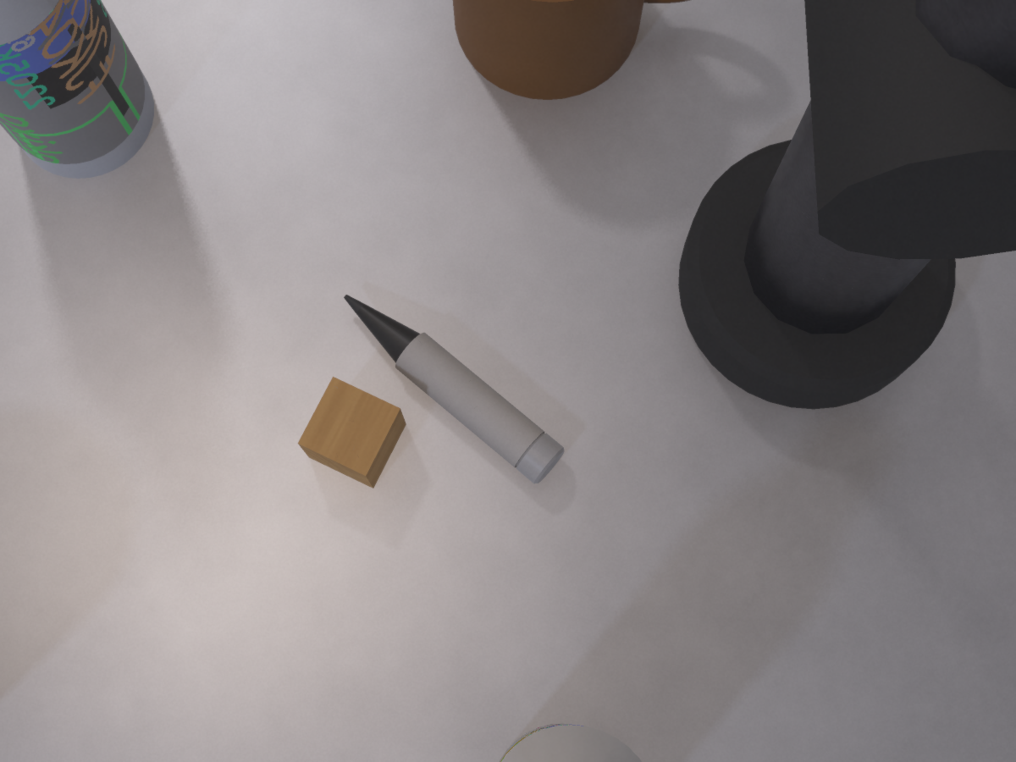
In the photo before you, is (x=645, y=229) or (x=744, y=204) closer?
(x=744, y=204)

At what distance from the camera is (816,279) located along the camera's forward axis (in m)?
0.454

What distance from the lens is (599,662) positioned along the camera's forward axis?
0.510 metres

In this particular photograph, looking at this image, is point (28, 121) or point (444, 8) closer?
point (28, 121)

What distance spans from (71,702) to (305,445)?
130 millimetres

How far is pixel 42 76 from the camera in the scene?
476 millimetres

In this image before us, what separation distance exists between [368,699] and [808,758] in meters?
0.164

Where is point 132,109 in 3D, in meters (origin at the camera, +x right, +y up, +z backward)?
(-0.148, 0.107, -0.538)

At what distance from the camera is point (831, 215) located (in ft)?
1.146

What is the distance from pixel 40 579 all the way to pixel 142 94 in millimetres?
195

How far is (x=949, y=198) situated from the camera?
33.8cm

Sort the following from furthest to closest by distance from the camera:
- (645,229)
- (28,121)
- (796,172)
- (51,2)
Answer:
(645,229) → (28,121) → (51,2) → (796,172)

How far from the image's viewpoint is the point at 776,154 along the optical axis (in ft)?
1.709

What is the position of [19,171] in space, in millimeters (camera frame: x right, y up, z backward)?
(-200, 86, -558)

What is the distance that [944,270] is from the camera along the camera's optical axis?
50.9cm

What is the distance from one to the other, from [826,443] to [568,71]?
0.585 ft

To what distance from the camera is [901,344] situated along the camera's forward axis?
0.502 m
